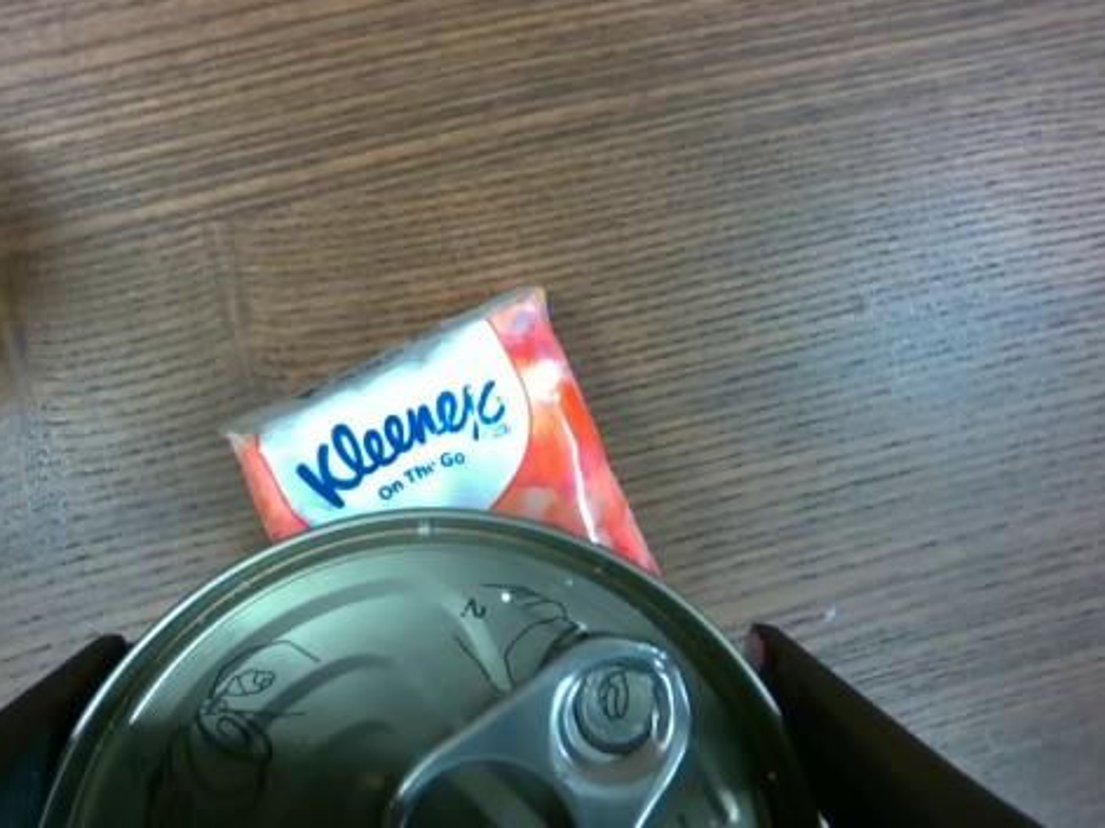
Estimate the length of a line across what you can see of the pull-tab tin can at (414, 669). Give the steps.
Physical size: about 6.3 cm
Opposite edges: (118, 669), (749, 669)
Size in pixels = 749 - 118 = 631 px
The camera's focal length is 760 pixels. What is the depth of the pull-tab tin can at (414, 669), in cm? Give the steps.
Distance = focal length * physical size / size in pixels = 760 * 6.3 / 631 = 7.6 cm
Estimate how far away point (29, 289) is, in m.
0.12
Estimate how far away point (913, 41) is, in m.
0.14
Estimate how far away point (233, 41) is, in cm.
12.5
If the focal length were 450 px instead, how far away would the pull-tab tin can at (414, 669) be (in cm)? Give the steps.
Distance = focal length * physical size / size in pixels = 450 * 6.3 / 631 = 4.5 cm
